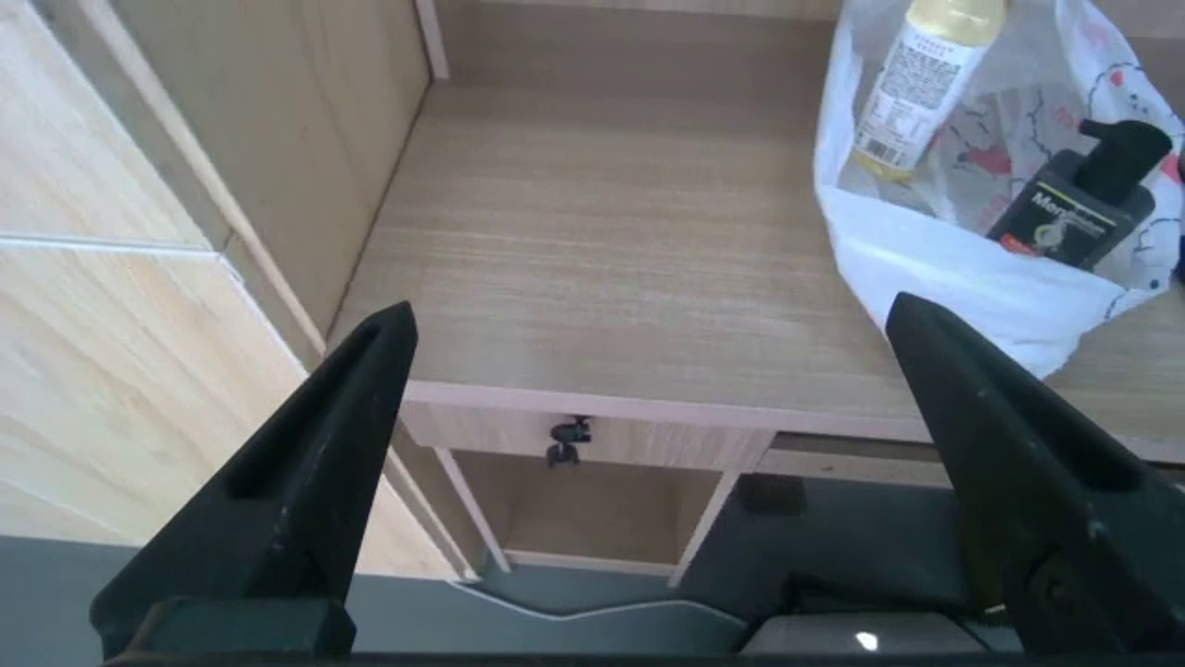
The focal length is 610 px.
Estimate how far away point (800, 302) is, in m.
0.43
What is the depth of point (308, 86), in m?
0.36
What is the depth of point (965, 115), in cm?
54.8
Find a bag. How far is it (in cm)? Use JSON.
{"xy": [1060, 75], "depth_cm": 48.6}
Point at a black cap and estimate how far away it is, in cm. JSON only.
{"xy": [1134, 147], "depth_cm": 34.2}
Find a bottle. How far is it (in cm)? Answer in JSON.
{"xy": [952, 28], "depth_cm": 40.4}
